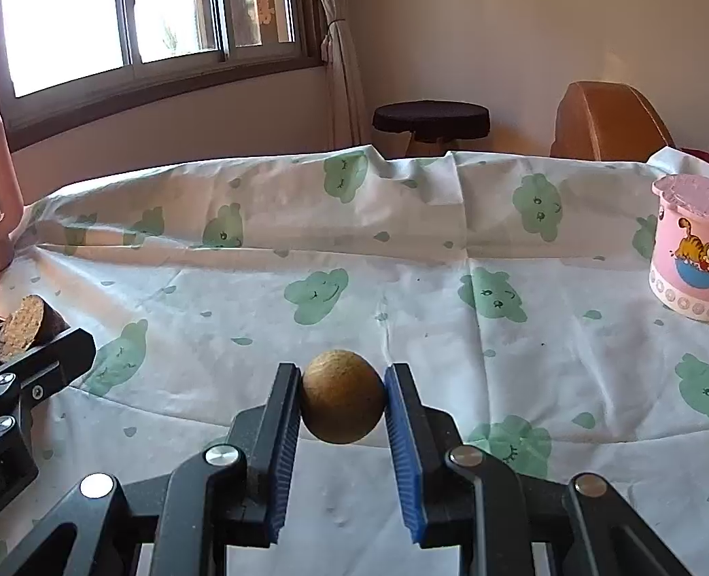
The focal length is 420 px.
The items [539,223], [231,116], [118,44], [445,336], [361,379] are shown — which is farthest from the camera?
[231,116]

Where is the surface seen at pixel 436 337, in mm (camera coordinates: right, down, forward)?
(49, 30, 248)

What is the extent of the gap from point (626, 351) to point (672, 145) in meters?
1.082

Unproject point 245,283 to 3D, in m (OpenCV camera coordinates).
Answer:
(-0.085, -0.003, 0.319)

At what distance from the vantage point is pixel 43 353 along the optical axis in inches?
4.60

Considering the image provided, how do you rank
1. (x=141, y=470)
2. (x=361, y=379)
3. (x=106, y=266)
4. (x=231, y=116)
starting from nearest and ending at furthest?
(x=361, y=379)
(x=141, y=470)
(x=106, y=266)
(x=231, y=116)

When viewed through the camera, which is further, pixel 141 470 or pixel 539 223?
pixel 539 223

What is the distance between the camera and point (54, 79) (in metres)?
0.984

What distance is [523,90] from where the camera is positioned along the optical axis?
6.552ft

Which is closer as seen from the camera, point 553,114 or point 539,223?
point 539,223

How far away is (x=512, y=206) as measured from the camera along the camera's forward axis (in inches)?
13.02

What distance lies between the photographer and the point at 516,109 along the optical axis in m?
2.066

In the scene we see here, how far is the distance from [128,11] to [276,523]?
166.3 cm

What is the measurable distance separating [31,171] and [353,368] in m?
1.324

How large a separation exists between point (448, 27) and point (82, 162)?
1.986 metres

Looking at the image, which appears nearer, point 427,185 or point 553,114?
point 427,185

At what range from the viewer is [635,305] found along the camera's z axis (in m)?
0.256

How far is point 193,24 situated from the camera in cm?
143.7

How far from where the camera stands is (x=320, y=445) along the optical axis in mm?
189

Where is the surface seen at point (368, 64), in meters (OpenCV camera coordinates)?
(0.092, -1.352, 2.269)

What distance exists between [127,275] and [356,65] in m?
2.188

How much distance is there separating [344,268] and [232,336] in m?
0.106

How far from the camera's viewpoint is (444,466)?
0.078m
